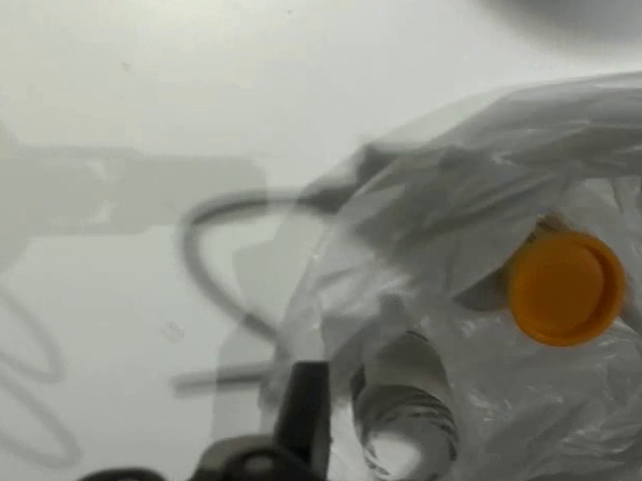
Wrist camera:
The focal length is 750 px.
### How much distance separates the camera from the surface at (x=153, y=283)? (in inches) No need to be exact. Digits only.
15

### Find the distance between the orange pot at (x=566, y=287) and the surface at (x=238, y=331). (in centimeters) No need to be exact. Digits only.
16

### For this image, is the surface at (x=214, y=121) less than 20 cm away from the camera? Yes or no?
No.

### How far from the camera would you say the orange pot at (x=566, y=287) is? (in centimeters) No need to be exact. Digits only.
32

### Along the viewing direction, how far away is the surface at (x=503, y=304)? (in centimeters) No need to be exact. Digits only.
37

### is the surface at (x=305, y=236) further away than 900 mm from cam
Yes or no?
No.

